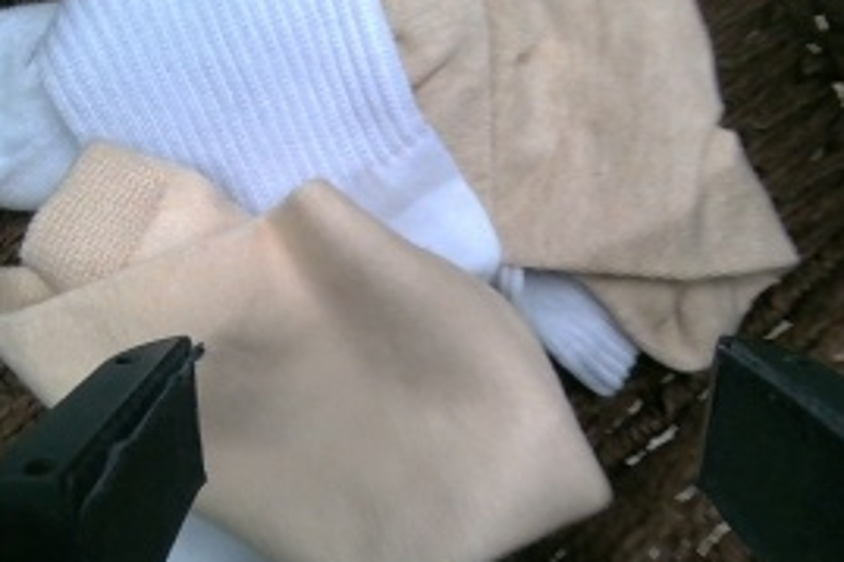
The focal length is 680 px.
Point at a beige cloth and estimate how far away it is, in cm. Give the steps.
Pixel: (393, 444)
Edges: (55, 200), (541, 535)
Size in the image = sqrt((541 - 55)**2 + (535 - 200)**2) = 590 px
Real size ~ 10.9 cm
Distance = focal length * real size / size in the image = 680 * 10.9 / 590 = 12.6 cm
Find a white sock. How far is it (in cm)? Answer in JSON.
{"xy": [218, 61], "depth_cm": 13.7}
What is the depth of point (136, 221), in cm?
12.7
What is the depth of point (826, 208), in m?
0.219
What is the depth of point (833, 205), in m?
0.219
